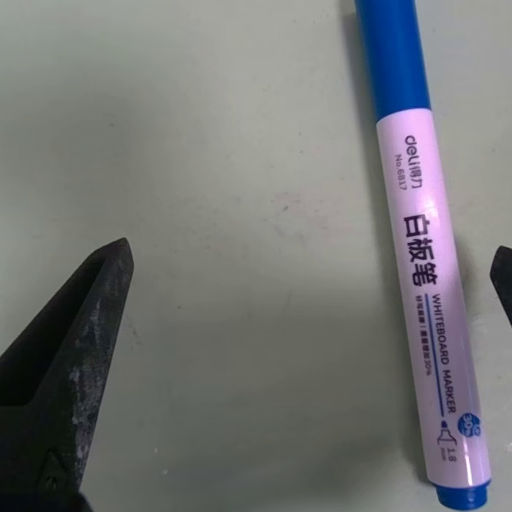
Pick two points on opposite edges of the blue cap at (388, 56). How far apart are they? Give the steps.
Physical size ~ 1.5 cm
Opposite edges: (367, 60), (421, 50)
Apparent size = sqrt((421 - 367)**2 + (60 - 50)**2) = 55 px
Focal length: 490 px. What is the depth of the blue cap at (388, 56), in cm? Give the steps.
Distance = focal length * physical size / apparent size = 490 * 1.5 / 55 = 13.4 cm
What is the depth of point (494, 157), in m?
0.143
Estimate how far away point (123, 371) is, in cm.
14.3
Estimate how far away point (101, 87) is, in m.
0.147
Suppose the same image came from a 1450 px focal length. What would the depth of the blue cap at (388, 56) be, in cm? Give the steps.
Distance = focal length * physical size / apparent size = 1450 * 1.5 / 55 = 39.5 cm
